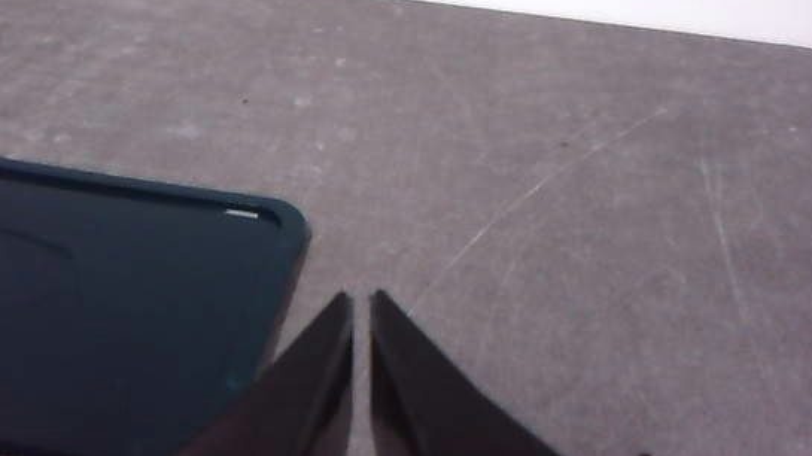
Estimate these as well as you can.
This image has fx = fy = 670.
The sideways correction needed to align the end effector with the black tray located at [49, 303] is 13 cm to the left.
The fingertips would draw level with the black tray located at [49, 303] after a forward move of 14 cm.
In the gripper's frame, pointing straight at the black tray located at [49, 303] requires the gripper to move down.
